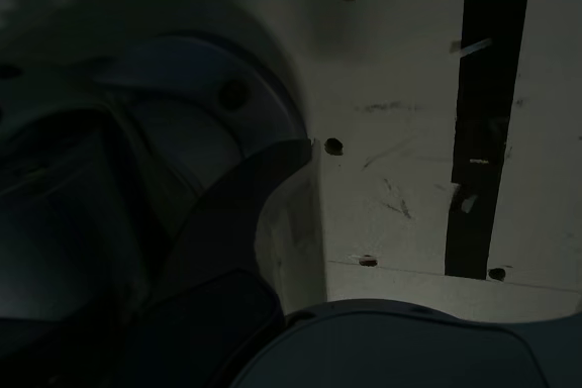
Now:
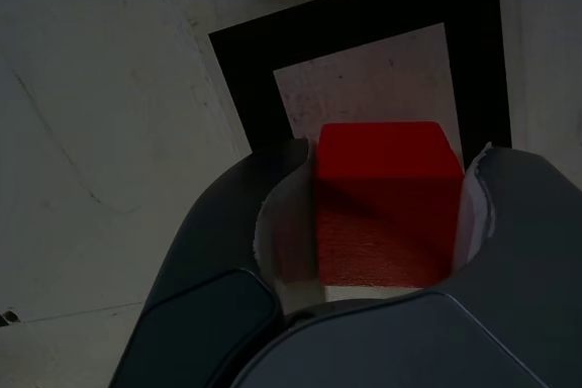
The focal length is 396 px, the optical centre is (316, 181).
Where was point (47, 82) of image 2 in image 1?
out of view
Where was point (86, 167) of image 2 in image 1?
out of view
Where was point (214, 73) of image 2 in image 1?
out of view
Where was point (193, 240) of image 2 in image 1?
on the gripper
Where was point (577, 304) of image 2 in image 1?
on the gripper
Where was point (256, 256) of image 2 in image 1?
on the gripper
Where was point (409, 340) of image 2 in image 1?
on the gripper
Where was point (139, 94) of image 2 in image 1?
out of view
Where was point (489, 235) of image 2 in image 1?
on the gripper
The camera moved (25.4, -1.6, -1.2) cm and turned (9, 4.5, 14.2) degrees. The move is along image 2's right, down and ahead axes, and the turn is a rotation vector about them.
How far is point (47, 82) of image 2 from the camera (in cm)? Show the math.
Same point in image 1: out of view, so can't triangulate
Estimated depth: about 15.0 cm
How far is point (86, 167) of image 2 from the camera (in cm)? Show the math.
Same point in image 1: out of view, so can't triangulate
Estimated depth: about 16.6 cm
